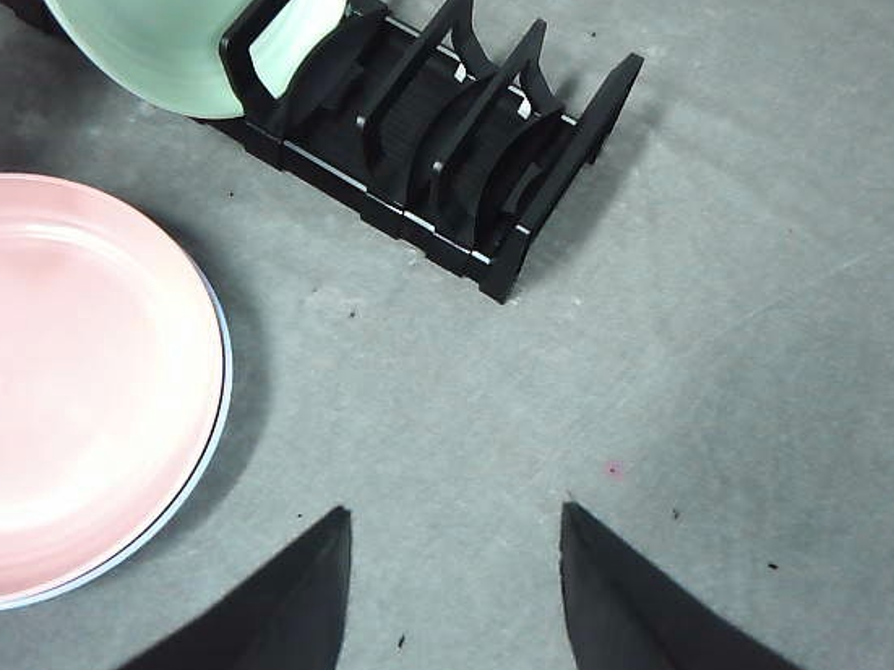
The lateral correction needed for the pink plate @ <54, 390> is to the left.
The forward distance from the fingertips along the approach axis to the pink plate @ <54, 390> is 22.5cm.
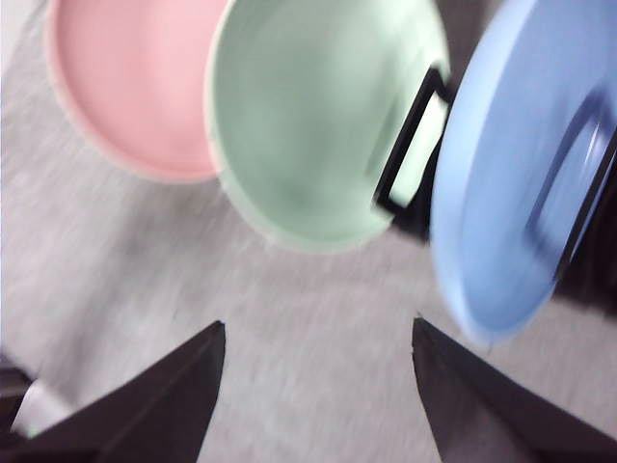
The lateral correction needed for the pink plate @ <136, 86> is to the left.
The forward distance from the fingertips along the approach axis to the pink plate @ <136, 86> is 29.3cm.
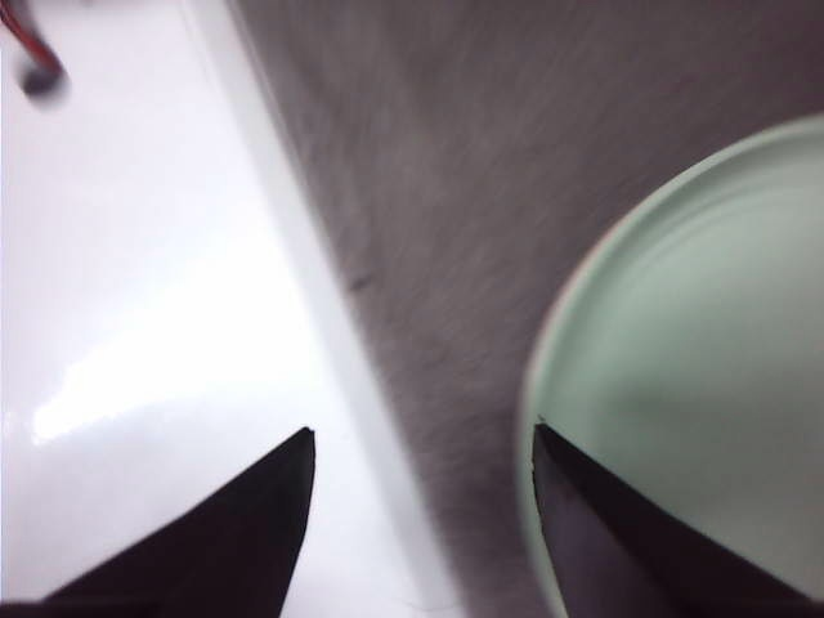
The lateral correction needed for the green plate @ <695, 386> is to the right.
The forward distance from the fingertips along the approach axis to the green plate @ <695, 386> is 8.4cm.
